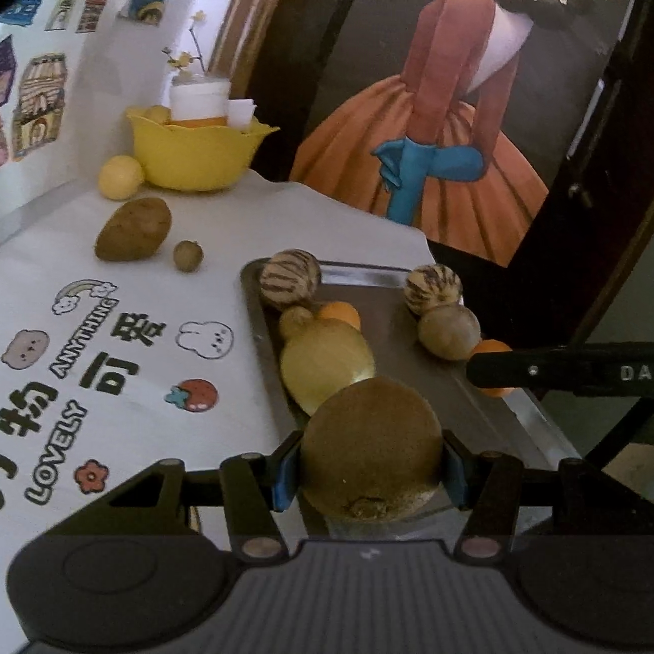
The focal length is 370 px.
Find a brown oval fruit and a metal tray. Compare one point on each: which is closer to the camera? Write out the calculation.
Brown oval fruit: at (372, 448), depth ≈ 11.6 cm
Metal tray: at (483, 421), depth ≈ 26.7 cm
Comparison: 11.6 < 26.7
Answer: brown oval fruit
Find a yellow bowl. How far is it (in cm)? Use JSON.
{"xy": [179, 157], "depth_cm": 36.6}
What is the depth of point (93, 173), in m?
0.342
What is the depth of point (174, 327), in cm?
23.7
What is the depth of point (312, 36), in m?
0.569
